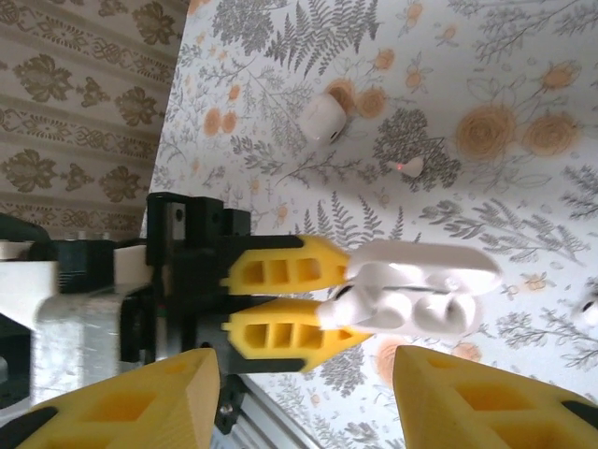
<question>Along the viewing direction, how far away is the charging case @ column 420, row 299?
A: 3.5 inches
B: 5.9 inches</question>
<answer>B</answer>
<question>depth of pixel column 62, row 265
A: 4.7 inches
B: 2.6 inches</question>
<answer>A</answer>
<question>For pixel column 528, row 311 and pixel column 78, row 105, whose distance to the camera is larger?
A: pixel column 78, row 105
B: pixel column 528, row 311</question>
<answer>A</answer>
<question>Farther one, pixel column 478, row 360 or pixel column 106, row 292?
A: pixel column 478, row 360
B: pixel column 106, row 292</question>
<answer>A</answer>
